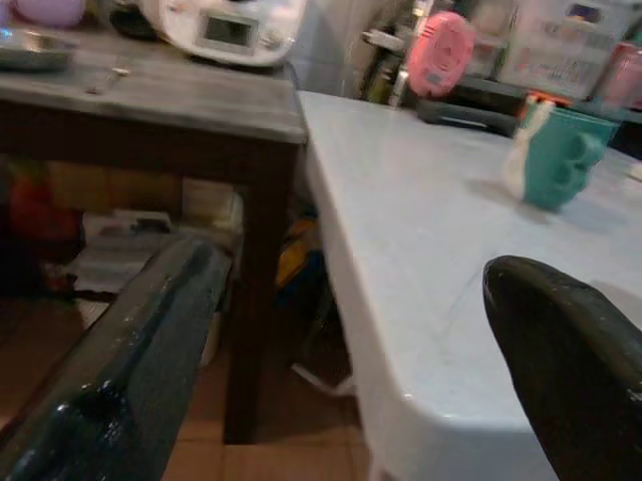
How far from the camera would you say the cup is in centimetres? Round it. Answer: 38 cm.
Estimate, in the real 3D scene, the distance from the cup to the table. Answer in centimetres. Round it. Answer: 17 cm.
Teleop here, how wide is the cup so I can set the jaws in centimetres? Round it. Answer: 8 cm.
